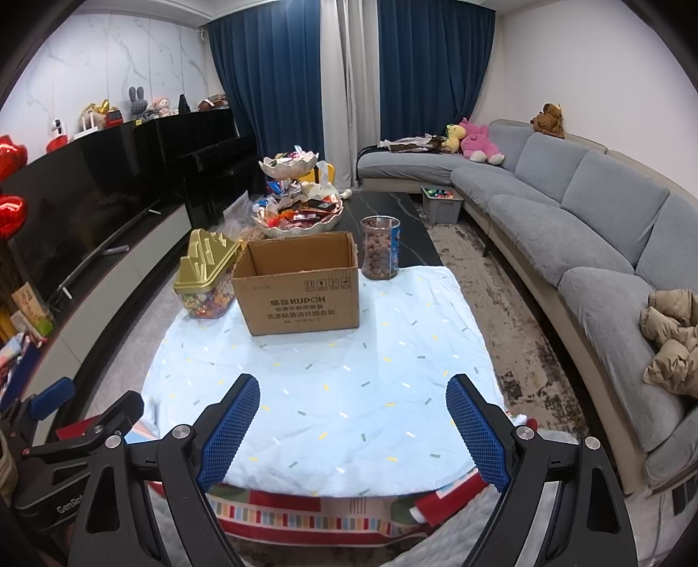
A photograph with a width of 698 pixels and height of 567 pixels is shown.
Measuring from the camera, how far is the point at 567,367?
843 millimetres

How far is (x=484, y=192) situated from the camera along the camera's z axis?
135.4cm

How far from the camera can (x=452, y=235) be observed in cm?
173.1

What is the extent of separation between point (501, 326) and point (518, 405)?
400mm

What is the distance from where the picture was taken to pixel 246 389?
0.349 ft

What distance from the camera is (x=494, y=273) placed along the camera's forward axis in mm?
1374

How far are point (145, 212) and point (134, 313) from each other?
0.775 meters

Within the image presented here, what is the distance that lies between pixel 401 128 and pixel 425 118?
29.6cm

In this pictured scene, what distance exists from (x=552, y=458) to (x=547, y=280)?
1.029 meters

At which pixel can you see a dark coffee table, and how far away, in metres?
(395, 207), 1.095 metres

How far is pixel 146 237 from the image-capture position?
122.0cm

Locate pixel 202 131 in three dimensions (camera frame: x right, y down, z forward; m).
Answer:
(-1.382, -1.540, 1.816)

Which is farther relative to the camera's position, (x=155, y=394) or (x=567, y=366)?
(x=567, y=366)

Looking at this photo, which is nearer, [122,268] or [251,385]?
[251,385]

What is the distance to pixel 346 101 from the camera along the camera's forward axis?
2.150 metres

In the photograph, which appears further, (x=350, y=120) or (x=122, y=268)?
(x=350, y=120)

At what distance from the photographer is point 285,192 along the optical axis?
110.9cm

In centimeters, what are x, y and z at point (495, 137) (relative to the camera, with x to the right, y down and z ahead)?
(137.7, -157.4, 198.5)
